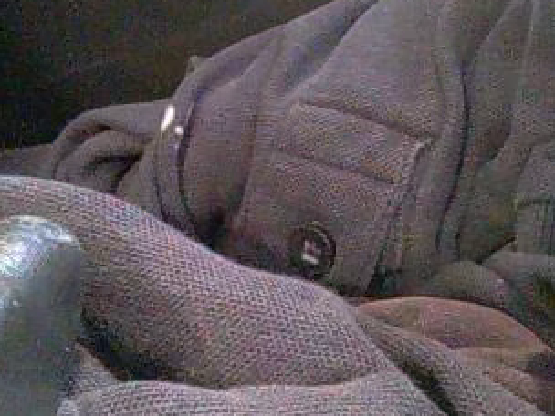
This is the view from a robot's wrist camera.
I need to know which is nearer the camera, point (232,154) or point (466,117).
point (466,117)
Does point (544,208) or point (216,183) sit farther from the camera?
point (216,183)
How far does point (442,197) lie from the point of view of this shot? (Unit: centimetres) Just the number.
15
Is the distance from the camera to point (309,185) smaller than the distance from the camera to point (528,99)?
no
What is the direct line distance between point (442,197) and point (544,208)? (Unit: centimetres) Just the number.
3
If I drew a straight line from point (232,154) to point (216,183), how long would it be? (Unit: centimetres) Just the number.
1
